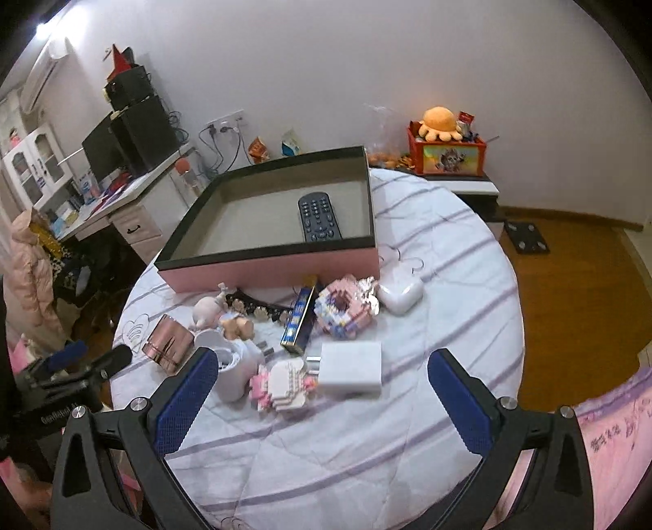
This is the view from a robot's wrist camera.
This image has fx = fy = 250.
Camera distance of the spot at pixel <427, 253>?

0.26 m

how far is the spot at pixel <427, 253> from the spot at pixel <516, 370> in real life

0.16 m

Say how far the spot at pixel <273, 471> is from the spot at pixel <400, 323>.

0.17 m

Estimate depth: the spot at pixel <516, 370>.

0.16 m

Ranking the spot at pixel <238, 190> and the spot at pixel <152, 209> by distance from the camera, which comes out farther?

the spot at pixel <152, 209>

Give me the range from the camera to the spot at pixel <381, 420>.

0.17 m

